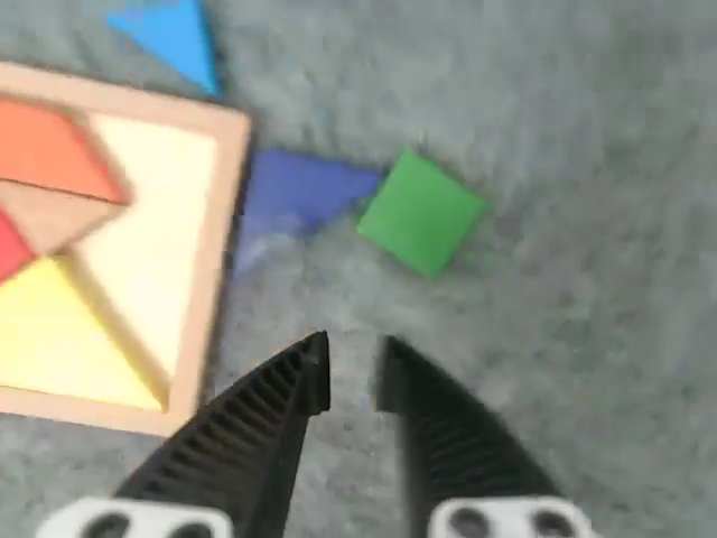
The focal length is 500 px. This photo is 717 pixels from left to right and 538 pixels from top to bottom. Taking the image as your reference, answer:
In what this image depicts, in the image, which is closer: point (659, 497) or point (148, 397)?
point (148, 397)

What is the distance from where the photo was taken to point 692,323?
0.659ft

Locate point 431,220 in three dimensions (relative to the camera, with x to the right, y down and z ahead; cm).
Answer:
(2.3, -1.8, 18.2)

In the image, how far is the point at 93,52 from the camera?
181 millimetres

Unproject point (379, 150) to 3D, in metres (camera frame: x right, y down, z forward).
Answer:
(0.004, -0.044, 0.189)

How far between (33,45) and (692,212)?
254mm

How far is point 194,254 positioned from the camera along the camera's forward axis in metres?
0.186

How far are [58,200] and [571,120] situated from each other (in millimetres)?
190

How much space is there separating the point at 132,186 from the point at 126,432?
9.2 centimetres

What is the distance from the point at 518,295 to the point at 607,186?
0.177 feet

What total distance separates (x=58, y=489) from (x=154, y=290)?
3.36 inches

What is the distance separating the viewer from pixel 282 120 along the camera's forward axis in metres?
0.186

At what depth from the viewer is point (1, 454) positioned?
190 millimetres

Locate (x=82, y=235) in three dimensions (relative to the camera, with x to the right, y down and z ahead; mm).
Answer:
(-103, -12, 182)

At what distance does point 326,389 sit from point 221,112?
108mm

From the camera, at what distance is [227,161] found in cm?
17.9

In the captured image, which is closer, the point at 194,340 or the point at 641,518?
the point at 194,340

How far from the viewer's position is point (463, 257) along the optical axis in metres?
0.194

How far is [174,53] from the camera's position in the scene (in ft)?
0.571

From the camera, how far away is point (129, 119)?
18.1cm
